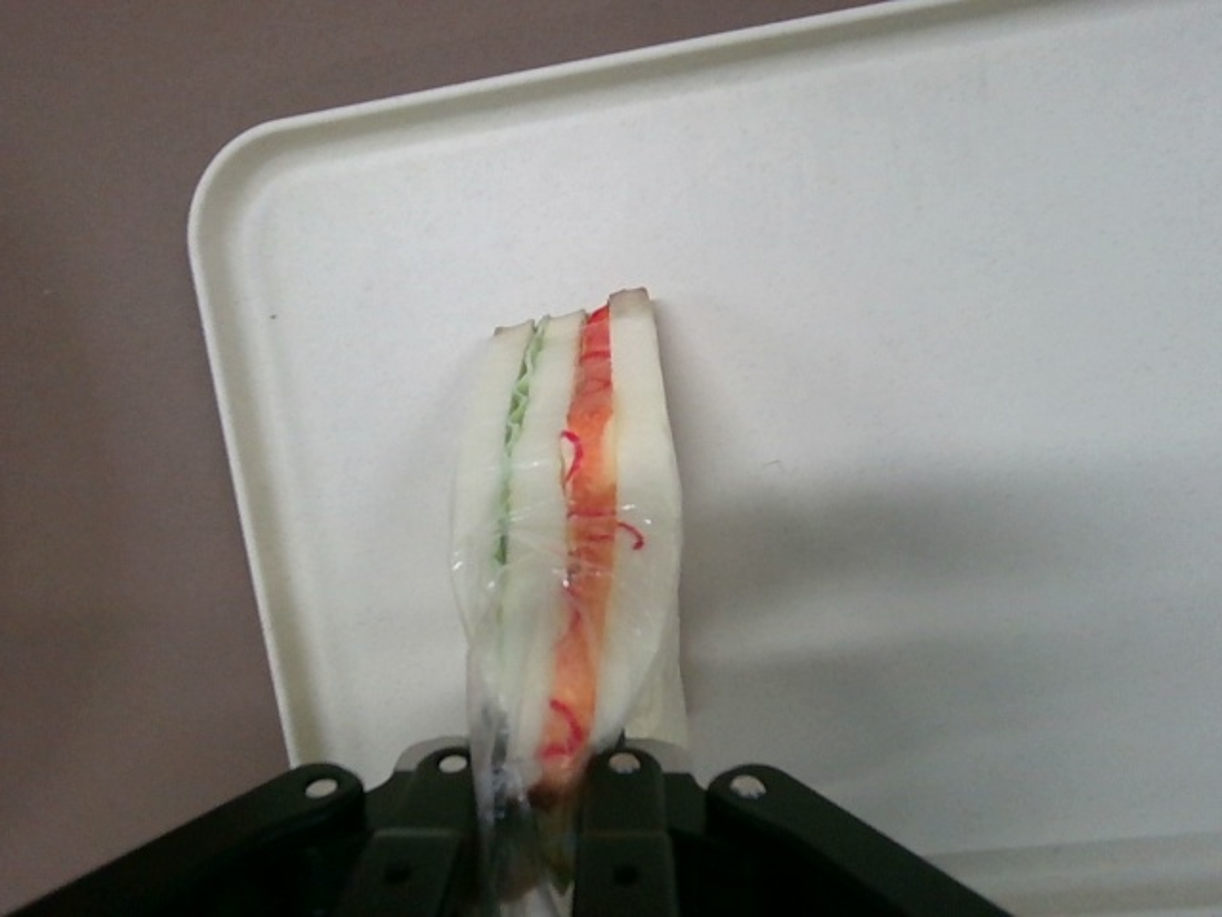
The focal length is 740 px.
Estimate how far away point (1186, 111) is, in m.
0.201
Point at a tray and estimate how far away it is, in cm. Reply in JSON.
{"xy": [919, 230], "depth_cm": 21.0}
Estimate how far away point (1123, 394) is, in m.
0.210
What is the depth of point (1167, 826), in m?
0.221
